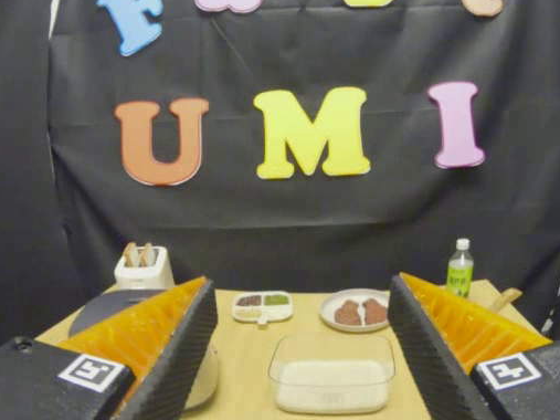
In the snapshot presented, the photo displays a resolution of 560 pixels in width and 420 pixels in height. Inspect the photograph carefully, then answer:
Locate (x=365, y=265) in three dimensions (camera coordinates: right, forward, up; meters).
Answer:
(0.271, 1.121, -0.213)

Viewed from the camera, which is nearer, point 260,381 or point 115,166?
point 260,381

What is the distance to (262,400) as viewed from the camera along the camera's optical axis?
0.567 metres

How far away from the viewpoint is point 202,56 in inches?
39.54

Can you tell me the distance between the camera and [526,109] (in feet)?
3.060

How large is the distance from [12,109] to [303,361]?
1148 mm

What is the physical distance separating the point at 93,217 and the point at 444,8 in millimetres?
1433

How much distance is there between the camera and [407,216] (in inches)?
42.14

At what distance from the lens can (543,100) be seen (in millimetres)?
908

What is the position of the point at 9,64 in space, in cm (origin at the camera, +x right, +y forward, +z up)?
(-89.8, 80.1, 46.7)

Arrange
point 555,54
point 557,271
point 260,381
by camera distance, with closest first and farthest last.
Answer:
point 260,381 < point 555,54 < point 557,271

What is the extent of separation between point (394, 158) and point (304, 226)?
36.9 cm

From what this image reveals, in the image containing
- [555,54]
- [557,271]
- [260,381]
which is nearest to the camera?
[260,381]

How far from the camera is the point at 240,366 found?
0.681m

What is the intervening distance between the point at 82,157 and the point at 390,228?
3.361ft

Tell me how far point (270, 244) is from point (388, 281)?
1.354 feet

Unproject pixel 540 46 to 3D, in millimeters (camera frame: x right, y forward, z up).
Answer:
(927, 865, 598)

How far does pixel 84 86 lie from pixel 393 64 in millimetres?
1011

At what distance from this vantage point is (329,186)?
3.557ft

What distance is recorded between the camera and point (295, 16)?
0.953 meters

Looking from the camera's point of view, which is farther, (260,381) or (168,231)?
(168,231)

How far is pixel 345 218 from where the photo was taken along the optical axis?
3.593ft

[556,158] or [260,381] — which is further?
[556,158]
